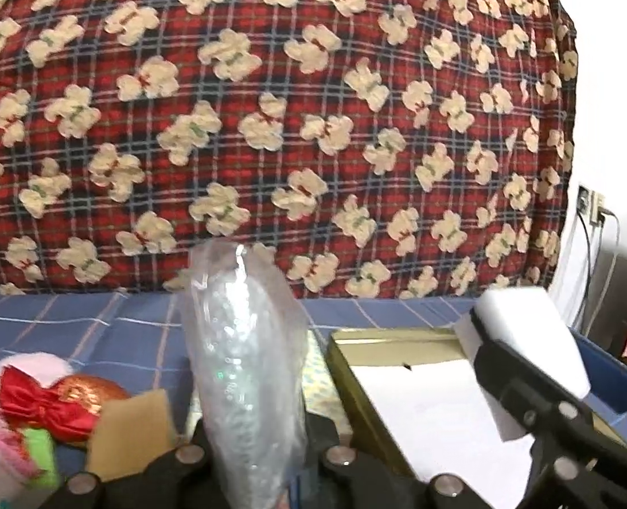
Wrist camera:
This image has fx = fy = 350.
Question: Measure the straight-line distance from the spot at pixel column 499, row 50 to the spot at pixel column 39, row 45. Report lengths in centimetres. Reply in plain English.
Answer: Going straight from the spot at pixel column 499, row 50 to the spot at pixel column 39, row 45 covers 75.4 centimeters.

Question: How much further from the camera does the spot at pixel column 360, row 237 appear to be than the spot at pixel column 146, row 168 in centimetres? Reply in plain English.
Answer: Subtracting the depth of the spot at pixel column 146, row 168 from that of the spot at pixel column 360, row 237 gives 14.4 centimeters.

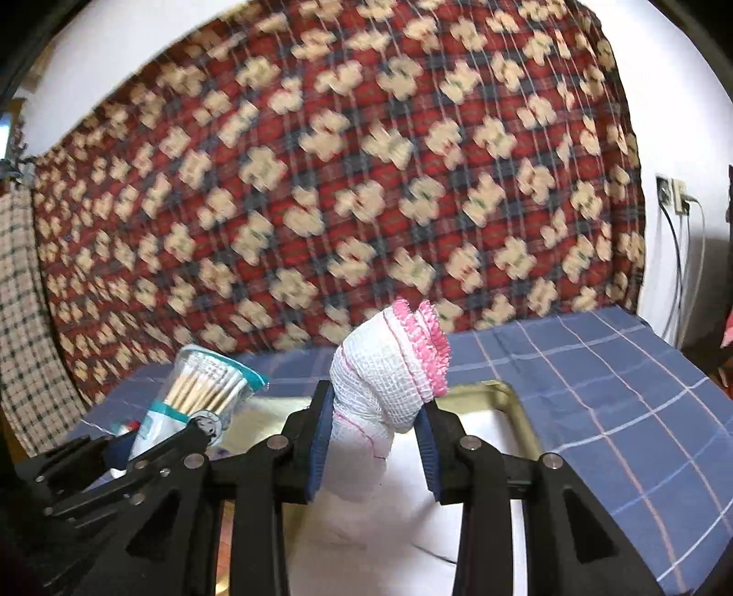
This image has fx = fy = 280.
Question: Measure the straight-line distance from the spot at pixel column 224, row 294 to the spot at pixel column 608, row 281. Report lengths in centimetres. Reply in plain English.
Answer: Going straight from the spot at pixel column 224, row 294 to the spot at pixel column 608, row 281 covers 76.3 centimeters.

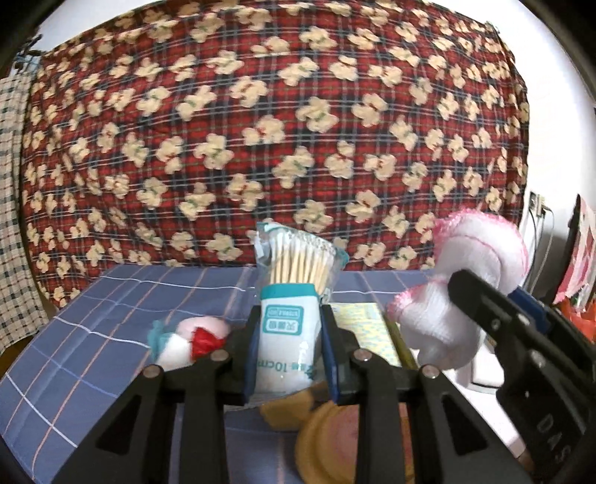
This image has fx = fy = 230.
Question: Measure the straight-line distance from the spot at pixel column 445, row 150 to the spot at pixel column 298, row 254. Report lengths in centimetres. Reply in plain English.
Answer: Going straight from the spot at pixel column 445, row 150 to the spot at pixel column 298, row 254 covers 53.6 centimeters.

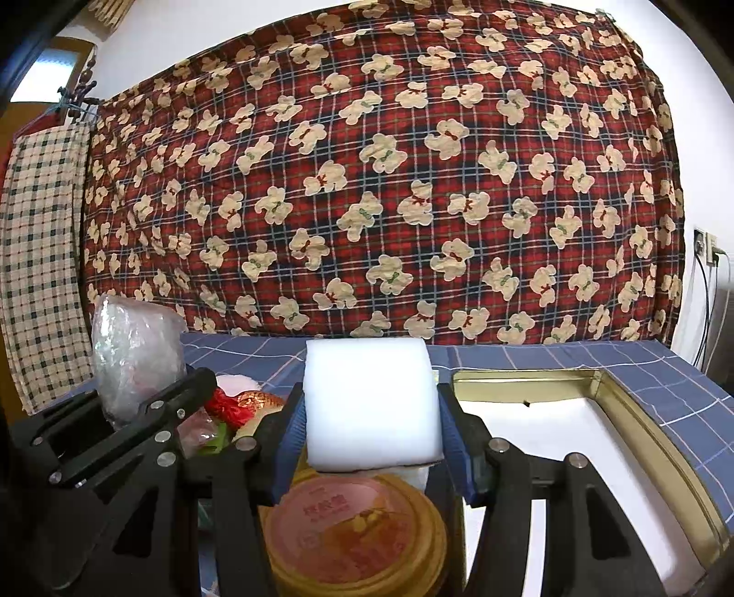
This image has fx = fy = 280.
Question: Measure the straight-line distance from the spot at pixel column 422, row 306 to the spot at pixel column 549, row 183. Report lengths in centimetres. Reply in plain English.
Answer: Going straight from the spot at pixel column 422, row 306 to the spot at pixel column 549, row 183 covers 33.3 centimeters.

